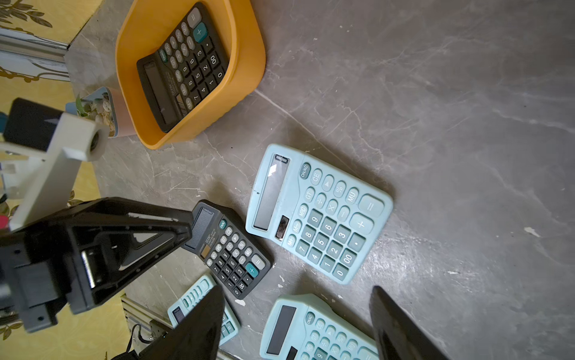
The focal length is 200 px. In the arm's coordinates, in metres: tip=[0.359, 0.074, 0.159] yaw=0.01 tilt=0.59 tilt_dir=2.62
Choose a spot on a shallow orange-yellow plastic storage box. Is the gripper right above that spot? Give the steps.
Shallow orange-yellow plastic storage box: pixel (247, 69)
Going straight down, the gripper lands at: (360, 211)
Offset right in the image ≈ -0.124 m
Offset up in the image ≈ 0.141 m
Image right, in the arm's axes = (cos(yaw), sin(yaw)) = (cos(0.01), sin(0.01)) = (1.000, 0.010)
Image up, in the arm's axes = (-sin(yaw), cos(yaw)) = (-0.010, 1.000)
Move = offset right × image right + offset up × image up = -0.124 × (1.000, 0.010) + 0.141 × (-0.010, 1.000) = (-0.125, 0.140) m
New position = tip + move = (0.359, 0.074) + (-0.125, 0.140) = (0.234, 0.214) m
Length of the move = √((-0.125)² + 0.140²) = 0.188 m
Lined up (within 0.02 m)? 0.188 ≥ 0.02, so no
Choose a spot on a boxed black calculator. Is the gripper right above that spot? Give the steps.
Boxed black calculator: pixel (184, 65)
Going straight down, the gripper lands at: (360, 211)
Offset right in the image ≈ -0.266 m
Offset up in the image ≈ 0.173 m
Image right, in the arm's axes = (cos(yaw), sin(yaw)) = (cos(0.01), sin(0.01)) = (1.000, 0.010)
Image up, in the arm's axes = (-sin(yaw), cos(yaw)) = (-0.010, 1.000)
Move = offset right × image right + offset up × image up = -0.266 × (1.000, 0.010) + 0.173 × (-0.010, 1.000) = (-0.268, 0.170) m
New position = tip + move = (0.359, 0.074) + (-0.268, 0.170) = (0.091, 0.244) m
Length of the move = √((-0.268)² + 0.170²) = 0.317 m
Lined up (within 0.02 m)? 0.317 ≥ 0.02, so no
